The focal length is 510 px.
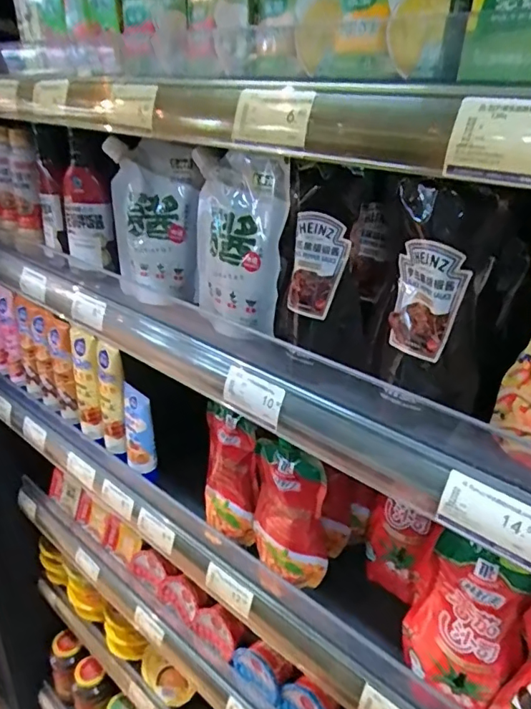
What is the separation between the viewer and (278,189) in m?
0.449

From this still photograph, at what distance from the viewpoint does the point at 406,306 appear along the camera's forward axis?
14.45 inches

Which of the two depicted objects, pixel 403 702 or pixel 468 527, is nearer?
pixel 468 527

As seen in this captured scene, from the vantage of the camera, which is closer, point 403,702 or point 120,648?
point 403,702

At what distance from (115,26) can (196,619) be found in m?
0.739

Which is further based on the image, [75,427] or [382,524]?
[75,427]

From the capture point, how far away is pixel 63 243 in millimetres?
675

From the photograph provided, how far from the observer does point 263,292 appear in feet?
1.588

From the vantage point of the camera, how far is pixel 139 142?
1.785ft

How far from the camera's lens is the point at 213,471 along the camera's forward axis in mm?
584

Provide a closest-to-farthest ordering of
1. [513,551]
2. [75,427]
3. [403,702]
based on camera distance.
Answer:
[513,551] < [403,702] < [75,427]

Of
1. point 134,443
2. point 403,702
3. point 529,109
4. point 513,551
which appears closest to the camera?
point 529,109

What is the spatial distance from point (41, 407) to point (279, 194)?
0.567m

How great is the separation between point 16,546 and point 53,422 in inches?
21.02

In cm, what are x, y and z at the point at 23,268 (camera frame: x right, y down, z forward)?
(-33.8, -12.0, 71.7)

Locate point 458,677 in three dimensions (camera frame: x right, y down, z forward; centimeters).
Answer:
(15.7, 26.2, 41.6)

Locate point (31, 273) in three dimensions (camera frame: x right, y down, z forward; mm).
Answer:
(-318, -111, 697)

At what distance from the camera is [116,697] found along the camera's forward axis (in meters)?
1.115

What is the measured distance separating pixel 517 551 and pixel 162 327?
0.394 metres

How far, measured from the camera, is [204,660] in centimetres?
71.7

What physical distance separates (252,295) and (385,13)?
249 mm

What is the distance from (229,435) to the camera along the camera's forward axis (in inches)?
21.74

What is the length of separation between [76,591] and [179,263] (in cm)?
80.1
